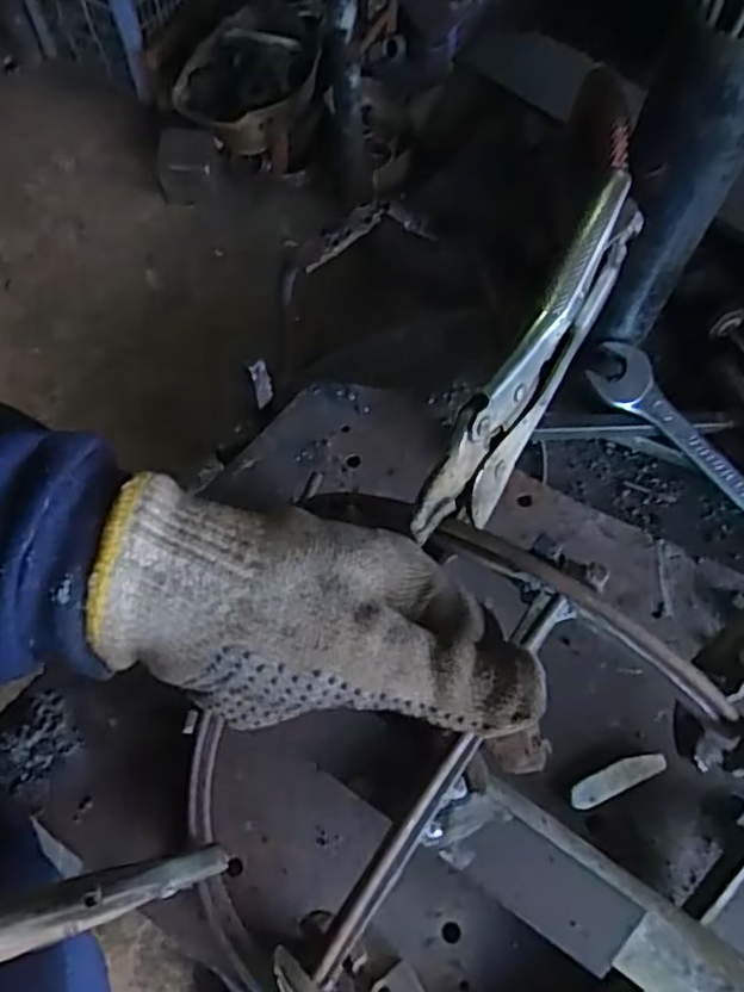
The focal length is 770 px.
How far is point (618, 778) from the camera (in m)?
0.350
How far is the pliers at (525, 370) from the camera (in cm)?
30.4
